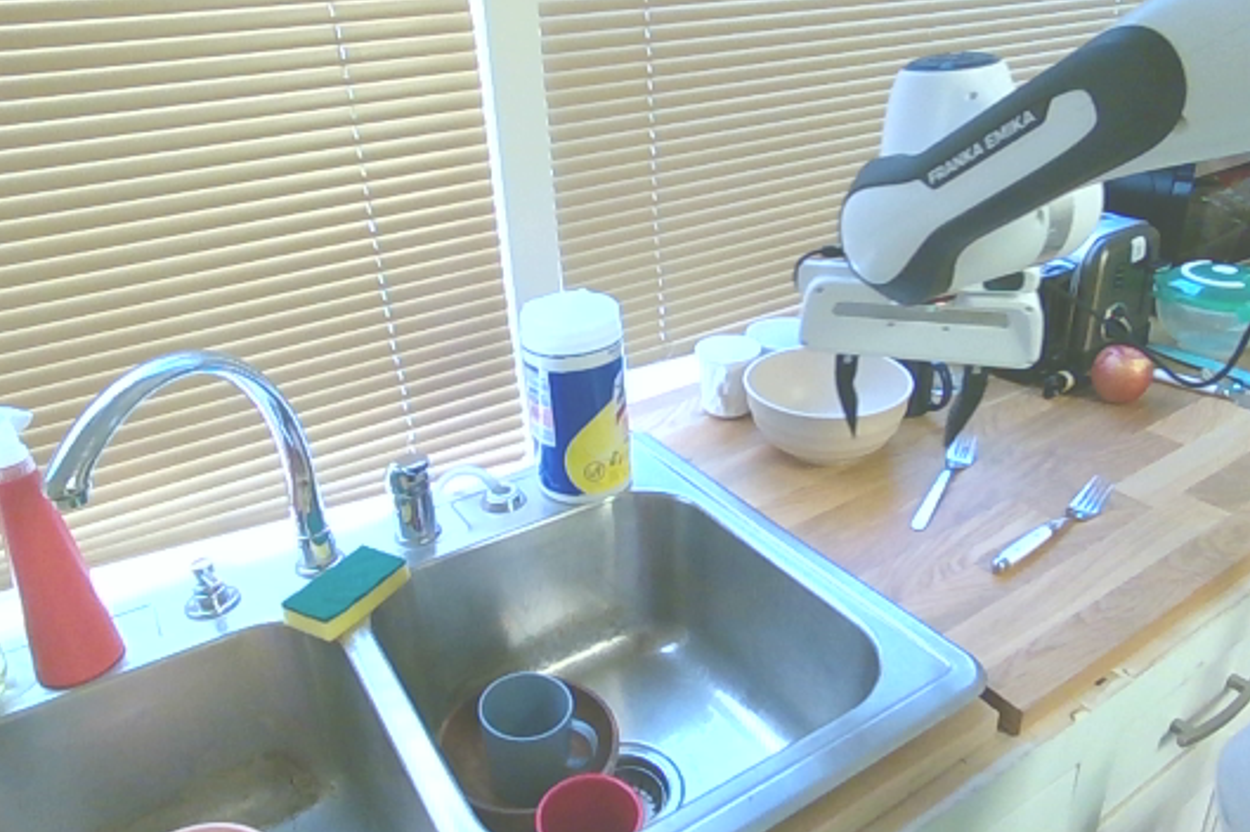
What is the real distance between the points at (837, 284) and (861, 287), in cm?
1.9
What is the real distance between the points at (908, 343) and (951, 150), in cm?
27.9
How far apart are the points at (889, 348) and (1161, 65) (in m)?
0.388
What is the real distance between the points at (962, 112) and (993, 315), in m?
0.186
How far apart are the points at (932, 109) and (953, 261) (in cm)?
14.2
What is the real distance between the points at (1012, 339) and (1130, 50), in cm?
35.8
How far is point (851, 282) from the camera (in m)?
0.775
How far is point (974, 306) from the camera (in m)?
0.755
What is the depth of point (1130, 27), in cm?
44.6
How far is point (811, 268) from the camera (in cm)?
79.2
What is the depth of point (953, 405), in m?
0.821
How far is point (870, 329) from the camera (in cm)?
79.3
